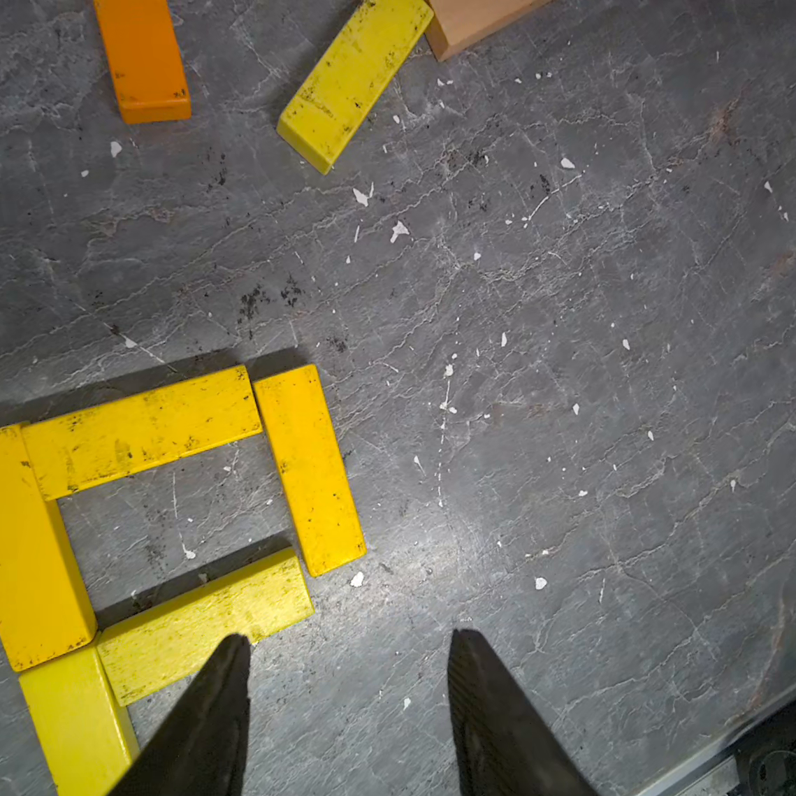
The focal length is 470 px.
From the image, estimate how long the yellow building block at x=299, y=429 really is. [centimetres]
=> 8.8cm
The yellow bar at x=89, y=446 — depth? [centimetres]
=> 19.0cm
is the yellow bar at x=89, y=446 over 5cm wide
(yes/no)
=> No
